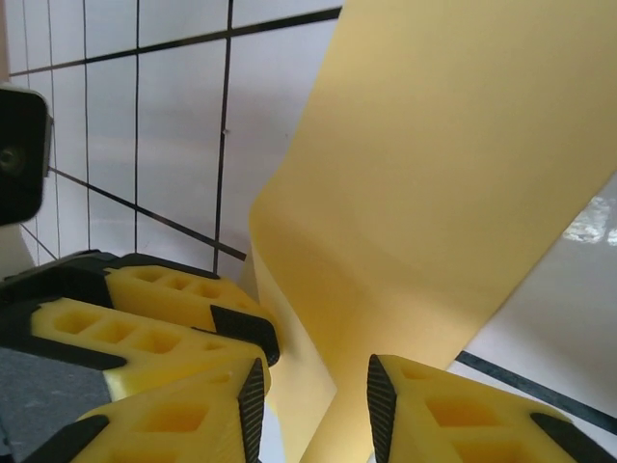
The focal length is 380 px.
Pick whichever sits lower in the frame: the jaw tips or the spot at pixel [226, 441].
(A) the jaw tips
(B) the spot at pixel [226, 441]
B
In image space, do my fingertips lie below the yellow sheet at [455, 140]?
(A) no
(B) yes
B
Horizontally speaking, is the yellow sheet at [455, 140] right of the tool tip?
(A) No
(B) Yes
B
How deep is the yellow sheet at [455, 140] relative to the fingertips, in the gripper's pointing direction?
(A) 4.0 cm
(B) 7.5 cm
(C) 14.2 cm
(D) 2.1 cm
A
